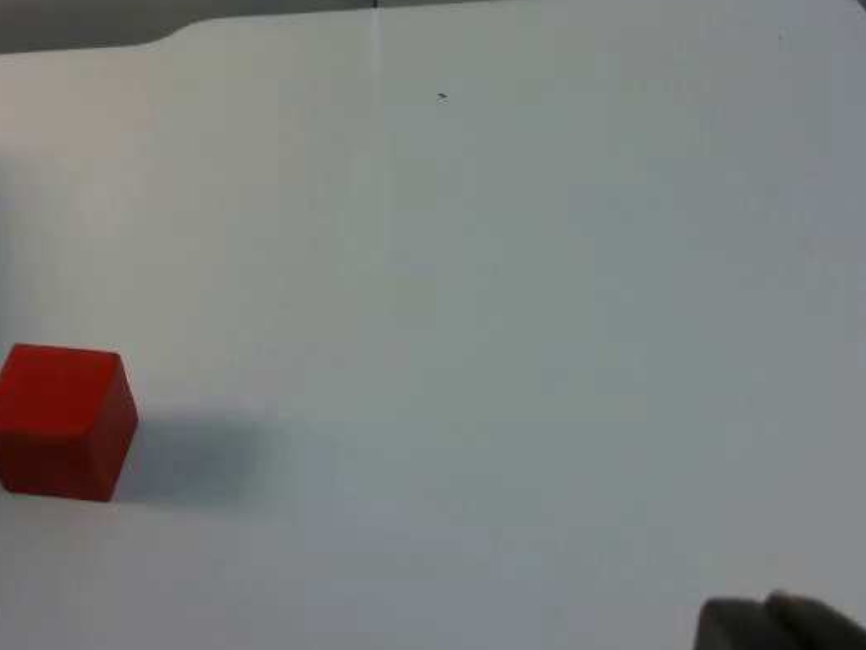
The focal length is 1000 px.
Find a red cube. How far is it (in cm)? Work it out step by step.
Location: (56, 423)
Opposite edges: (49, 496), (64, 347)
Size in the image = √((64 - 49)² + (496 - 347)²) = 150 px
True size ≈ 6.8 cm
Distance = focal length · true size / size in the image = 1000 · 6.8 / 150 = 45.3 cm
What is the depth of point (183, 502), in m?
0.456
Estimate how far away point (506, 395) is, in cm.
49.4
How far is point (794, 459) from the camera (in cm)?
46.7
